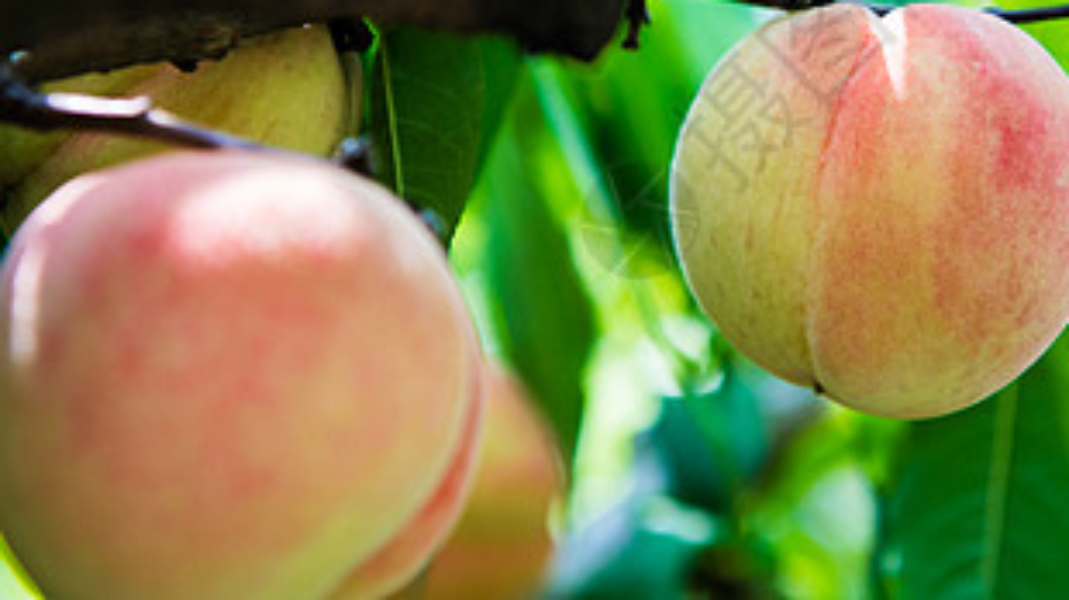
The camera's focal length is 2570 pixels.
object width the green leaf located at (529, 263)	2.6 cm
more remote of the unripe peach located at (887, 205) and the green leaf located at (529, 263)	the green leaf
